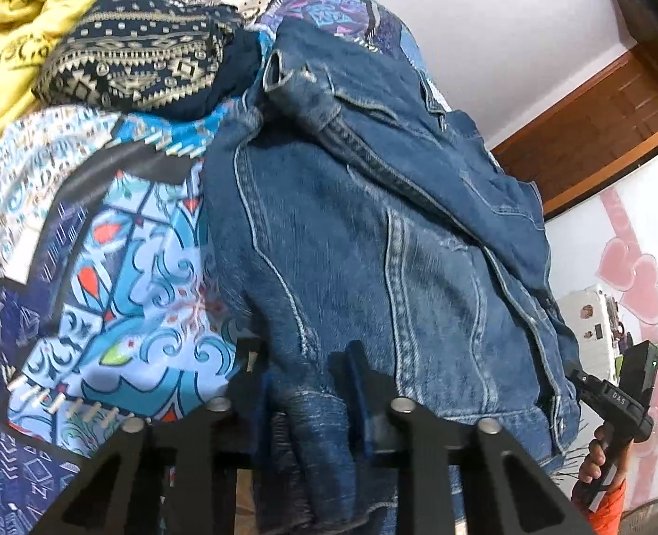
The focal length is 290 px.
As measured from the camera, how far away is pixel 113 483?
0.040m

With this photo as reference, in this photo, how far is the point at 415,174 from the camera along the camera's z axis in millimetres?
207

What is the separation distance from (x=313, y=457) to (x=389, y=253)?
4.16 inches

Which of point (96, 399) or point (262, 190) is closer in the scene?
point (96, 399)

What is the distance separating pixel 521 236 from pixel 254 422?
0.380 metres

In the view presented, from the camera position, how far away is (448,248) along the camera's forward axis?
179 mm

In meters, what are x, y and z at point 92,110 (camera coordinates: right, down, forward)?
(-0.185, -0.128, 0.146)

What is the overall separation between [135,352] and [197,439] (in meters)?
0.083

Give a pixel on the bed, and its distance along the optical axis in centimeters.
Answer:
[113,275], 13.2 centimeters

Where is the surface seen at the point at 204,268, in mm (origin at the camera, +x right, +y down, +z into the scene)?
(-70, 0, 153)

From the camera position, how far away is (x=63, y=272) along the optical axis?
115 mm

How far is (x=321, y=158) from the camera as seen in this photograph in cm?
17.9

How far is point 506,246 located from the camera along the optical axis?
26.7 centimetres

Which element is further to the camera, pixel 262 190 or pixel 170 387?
pixel 262 190

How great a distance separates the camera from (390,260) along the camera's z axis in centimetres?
14.9

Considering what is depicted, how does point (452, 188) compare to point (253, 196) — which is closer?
point (253, 196)

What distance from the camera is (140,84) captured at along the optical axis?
0.162 metres

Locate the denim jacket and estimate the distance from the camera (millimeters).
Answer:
(359, 237), 152 millimeters

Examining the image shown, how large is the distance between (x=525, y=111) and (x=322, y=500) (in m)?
2.558
